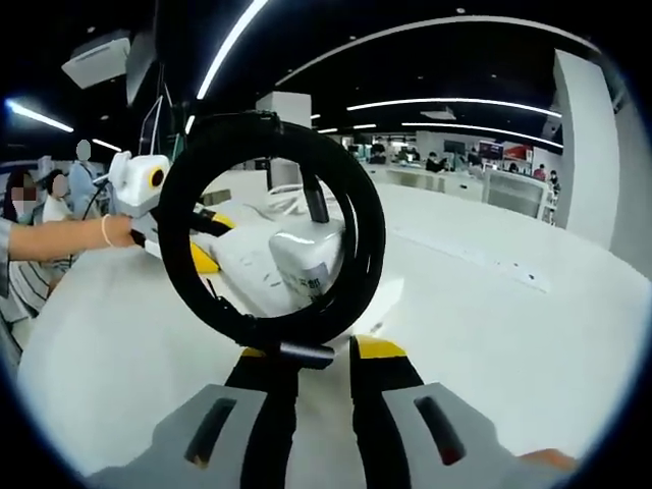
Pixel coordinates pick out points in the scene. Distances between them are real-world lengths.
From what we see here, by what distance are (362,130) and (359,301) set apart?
5.637m

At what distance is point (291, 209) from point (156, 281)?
0.291 meters

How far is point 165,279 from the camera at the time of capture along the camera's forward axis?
8.14 inches

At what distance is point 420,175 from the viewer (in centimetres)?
229.4

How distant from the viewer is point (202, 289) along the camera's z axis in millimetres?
78

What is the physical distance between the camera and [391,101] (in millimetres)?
3954

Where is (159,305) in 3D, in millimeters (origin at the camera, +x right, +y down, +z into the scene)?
(-164, 60, 163)

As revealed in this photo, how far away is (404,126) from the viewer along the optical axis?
4.558 m

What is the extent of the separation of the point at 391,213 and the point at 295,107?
15.685ft

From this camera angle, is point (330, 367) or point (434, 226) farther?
point (434, 226)

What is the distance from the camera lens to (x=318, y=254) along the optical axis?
10.3 centimetres

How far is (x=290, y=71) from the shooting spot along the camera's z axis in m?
3.118

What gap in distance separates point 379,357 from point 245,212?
0.494 metres

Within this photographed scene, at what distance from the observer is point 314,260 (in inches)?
4.05

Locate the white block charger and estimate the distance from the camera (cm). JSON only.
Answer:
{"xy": [306, 260], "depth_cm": 10.3}

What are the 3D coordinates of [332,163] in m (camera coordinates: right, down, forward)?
(0.004, -0.032, 0.082)

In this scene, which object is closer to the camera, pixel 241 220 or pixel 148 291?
pixel 148 291

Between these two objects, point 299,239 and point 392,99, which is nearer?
point 299,239

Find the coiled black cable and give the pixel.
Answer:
(270, 234)
